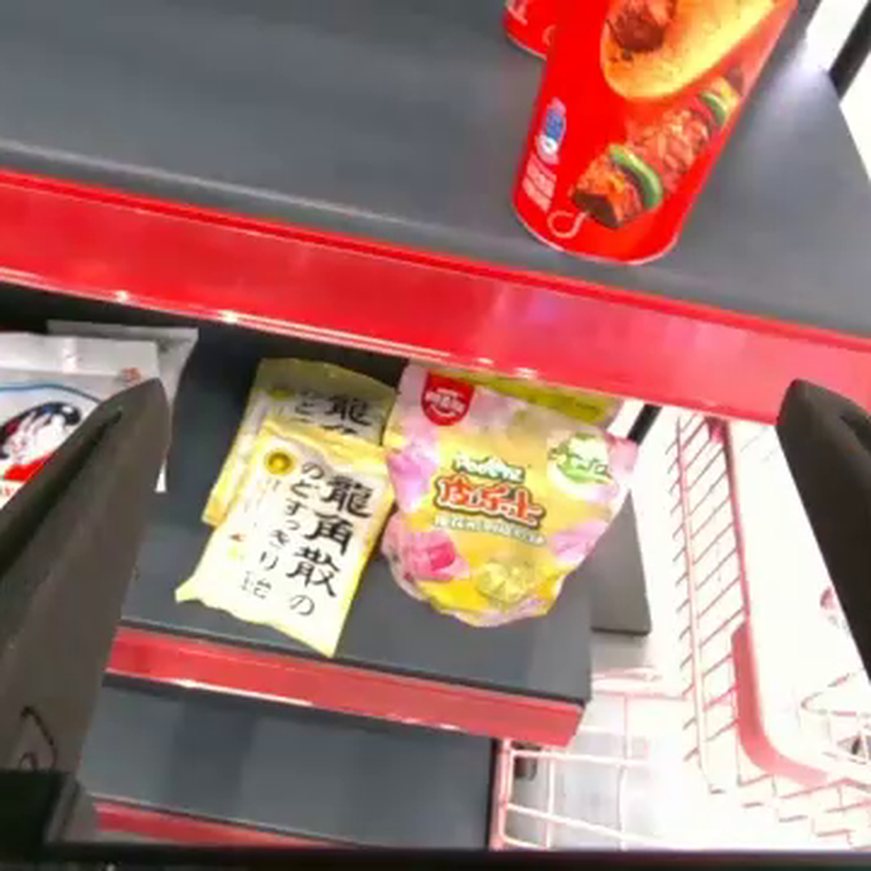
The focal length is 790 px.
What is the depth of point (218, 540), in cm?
63.7
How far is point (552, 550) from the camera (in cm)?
57.8
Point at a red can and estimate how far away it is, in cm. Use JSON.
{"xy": [656, 61], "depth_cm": 22.8}
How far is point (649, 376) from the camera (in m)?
0.302
